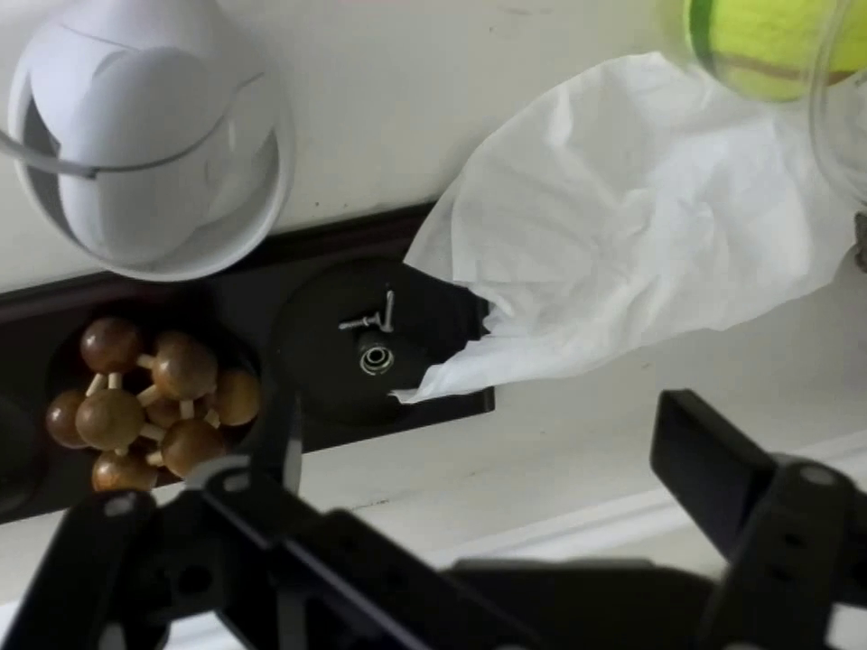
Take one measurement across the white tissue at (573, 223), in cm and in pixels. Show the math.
Real span ≈ 15.1 cm
Edges: (422, 270), (810, 150)
Span in the image = √((810 - 422)² + (270 - 150)²) = 406 px
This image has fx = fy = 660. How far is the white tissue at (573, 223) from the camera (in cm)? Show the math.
Distance from the camera = focal length · real span / span in the image = 660 · 15.1 / 406 = 24.5 cm
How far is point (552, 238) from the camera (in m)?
0.266
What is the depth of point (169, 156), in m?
0.131
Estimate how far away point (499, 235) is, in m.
0.261
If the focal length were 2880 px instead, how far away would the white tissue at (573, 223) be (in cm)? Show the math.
Distance from the camera = focal length · real span / span in the image = 2880 · 15.1 / 406 = 107.1 cm
